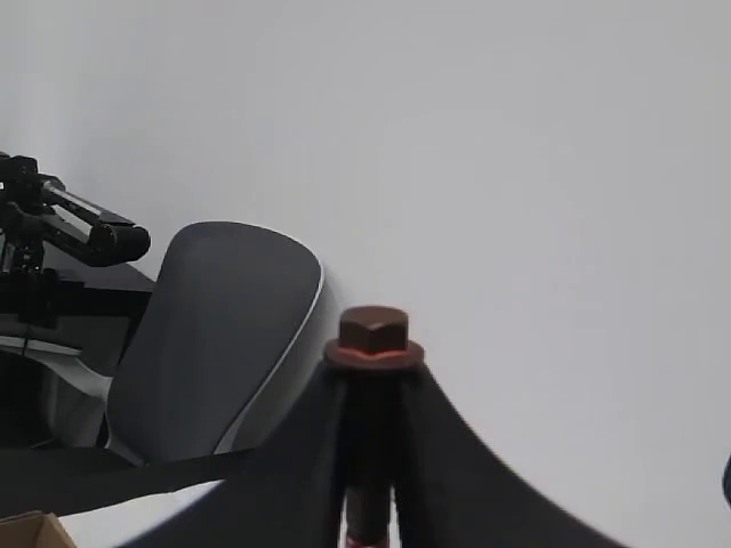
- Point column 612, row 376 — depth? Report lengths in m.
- It's roughly 0.722 meters from the lens.
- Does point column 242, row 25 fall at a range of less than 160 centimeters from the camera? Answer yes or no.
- yes
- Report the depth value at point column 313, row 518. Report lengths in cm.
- 6.4 centimeters, roughly.
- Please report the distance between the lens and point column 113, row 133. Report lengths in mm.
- Roughly 1638 millimeters from the viewpoint.
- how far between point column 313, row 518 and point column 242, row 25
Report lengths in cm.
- ~136.3 centimeters
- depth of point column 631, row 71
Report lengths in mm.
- 735 millimeters or so.
